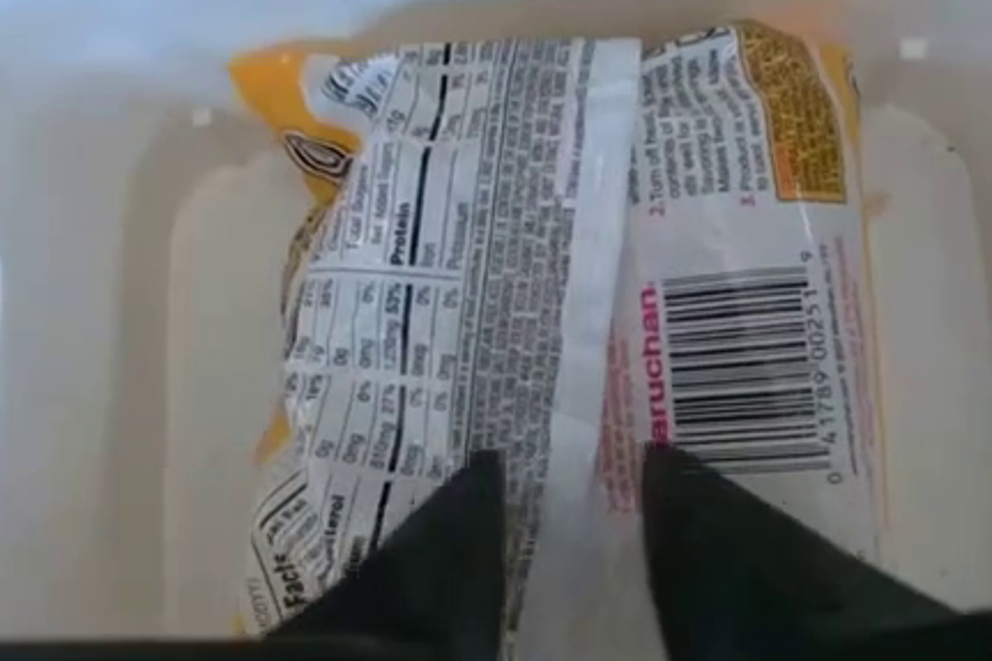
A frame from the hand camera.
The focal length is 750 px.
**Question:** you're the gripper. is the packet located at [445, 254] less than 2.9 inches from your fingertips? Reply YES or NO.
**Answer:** YES.

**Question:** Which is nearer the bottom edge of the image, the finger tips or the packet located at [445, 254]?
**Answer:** The finger tips.

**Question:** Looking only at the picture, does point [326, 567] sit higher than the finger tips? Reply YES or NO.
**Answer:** NO.

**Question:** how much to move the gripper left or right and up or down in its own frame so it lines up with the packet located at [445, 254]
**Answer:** Left: 0.7 inches, then up: 1.2 inches.

